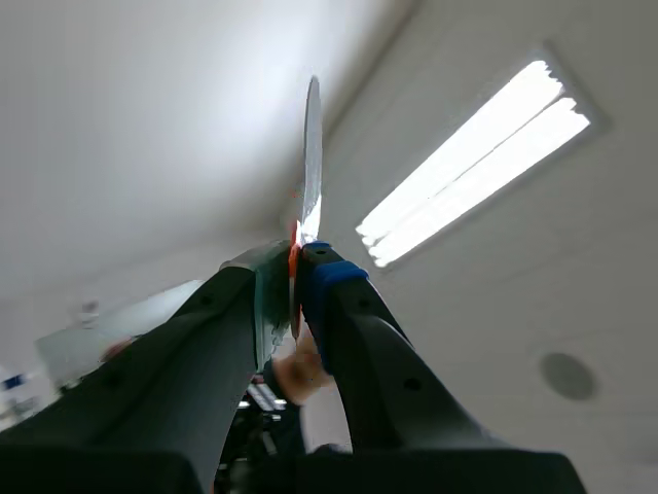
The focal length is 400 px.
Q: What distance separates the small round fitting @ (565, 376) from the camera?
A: approx. 4.6 ft
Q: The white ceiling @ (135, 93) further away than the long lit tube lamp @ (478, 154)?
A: no
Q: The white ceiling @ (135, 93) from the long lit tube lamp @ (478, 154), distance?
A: approx. 3.7 ft
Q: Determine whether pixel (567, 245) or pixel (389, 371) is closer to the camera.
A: pixel (389, 371)
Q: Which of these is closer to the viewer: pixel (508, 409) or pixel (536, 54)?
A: pixel (536, 54)
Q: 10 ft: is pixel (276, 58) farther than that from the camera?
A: no
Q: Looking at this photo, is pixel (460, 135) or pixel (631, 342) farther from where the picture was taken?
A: pixel (460, 135)
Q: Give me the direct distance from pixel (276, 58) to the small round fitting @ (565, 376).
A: approx. 4.9 ft
